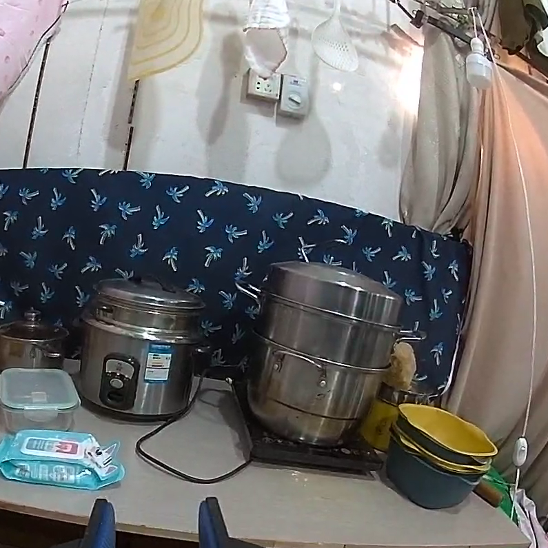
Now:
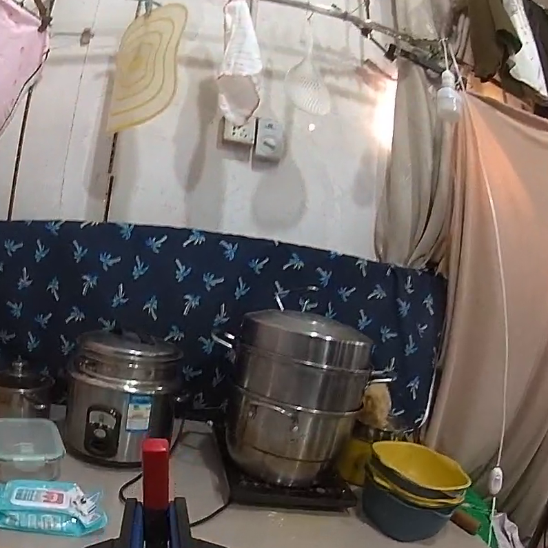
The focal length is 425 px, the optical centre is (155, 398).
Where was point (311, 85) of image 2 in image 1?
[338, 44]
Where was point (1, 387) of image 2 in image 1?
[13, 337]
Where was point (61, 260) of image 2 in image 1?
[78, 208]
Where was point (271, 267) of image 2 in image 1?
[295, 222]
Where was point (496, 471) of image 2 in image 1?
[521, 441]
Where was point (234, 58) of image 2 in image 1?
[261, 11]
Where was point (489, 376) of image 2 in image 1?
[512, 347]
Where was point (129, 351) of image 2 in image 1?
[150, 297]
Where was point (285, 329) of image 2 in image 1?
[314, 277]
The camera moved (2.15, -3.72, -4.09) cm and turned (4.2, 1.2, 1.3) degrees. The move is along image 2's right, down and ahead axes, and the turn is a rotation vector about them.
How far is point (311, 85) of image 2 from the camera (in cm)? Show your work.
Match in image 1: (338, 44)
Lens distortion: too large to triangulate
Depth ≈ 81.0 cm
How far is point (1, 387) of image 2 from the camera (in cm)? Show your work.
Match in image 1: (13, 337)
Lens distortion: too large to triangulate
Depth ≈ 98.4 cm
